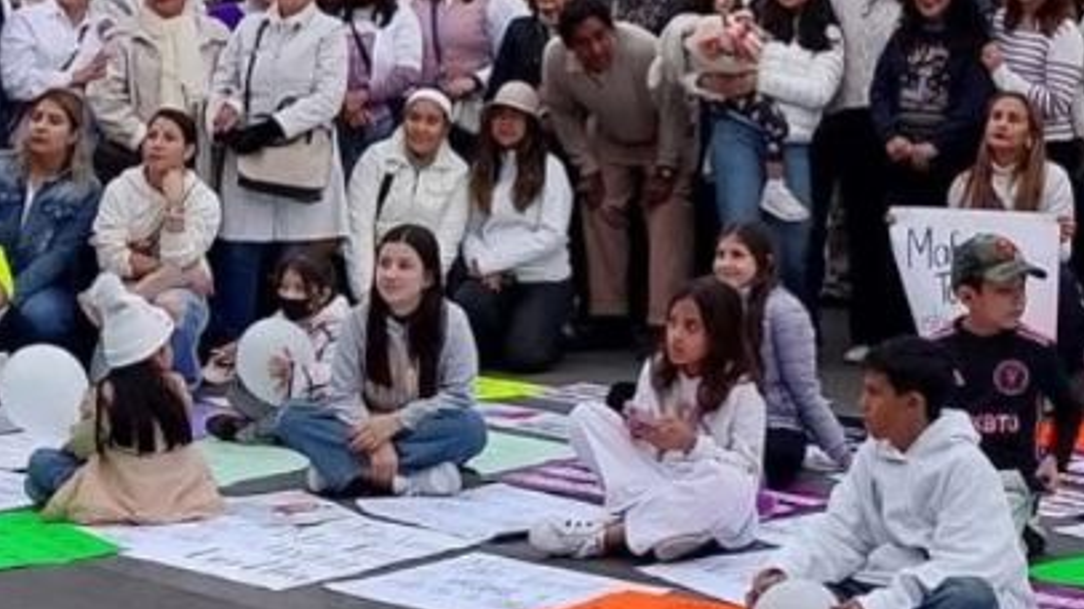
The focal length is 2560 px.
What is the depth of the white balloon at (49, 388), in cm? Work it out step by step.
Opposite edges: (44, 344), (44, 444)
Physical size ≈ 32.7 cm
Size in the image = 444 - 344 = 100 px
Depth = focal length · physical size / size in the image = 2560 · 32.7 / 100 = 837.1 cm
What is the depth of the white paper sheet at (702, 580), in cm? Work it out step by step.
Opposite edges: (642, 570), (778, 559)
Physical size ≈ 38.8 cm
Size in the image = √((778 - 642)² + (570 - 559)²) = 136 px
Depth = focal length · physical size / size in the image = 2560 · 38.8 / 136 = 730.4 cm
